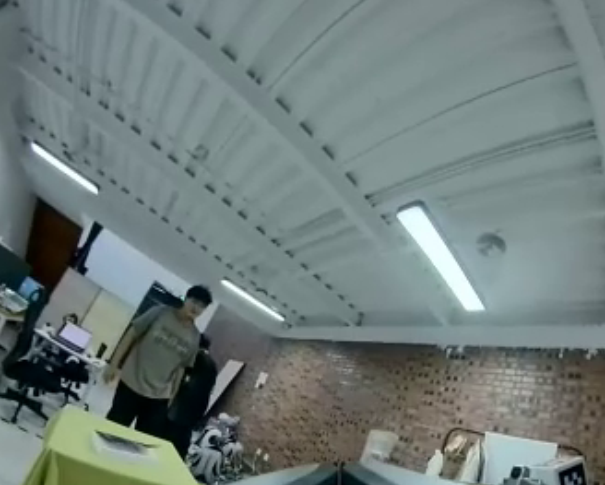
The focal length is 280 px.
Depth to point x=388, y=104, please.
Answer:
Approximately 6 feet.
Depth to point x=320, y=153, please.
Answer:
Approximately 7 feet.
Depth to point x=522, y=120, please.
Answer:
Approximately 4 feet.
Depth to point x=120, y=286, please.
Answer:
Approximately 25 feet.
Depth to point x=237, y=238, please.
Answer:
Approximately 13 feet.
